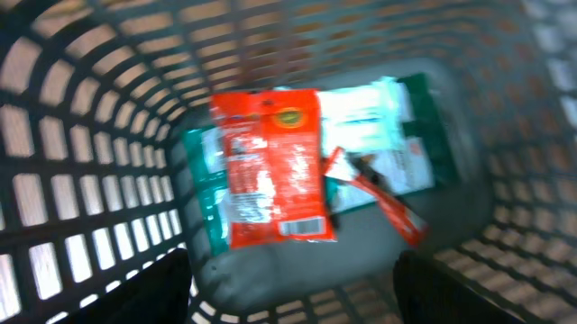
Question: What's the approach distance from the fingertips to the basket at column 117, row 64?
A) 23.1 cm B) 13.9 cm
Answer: B

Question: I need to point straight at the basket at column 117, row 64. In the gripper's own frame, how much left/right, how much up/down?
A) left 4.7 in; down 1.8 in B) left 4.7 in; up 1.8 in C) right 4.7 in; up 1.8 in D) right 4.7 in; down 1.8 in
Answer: B

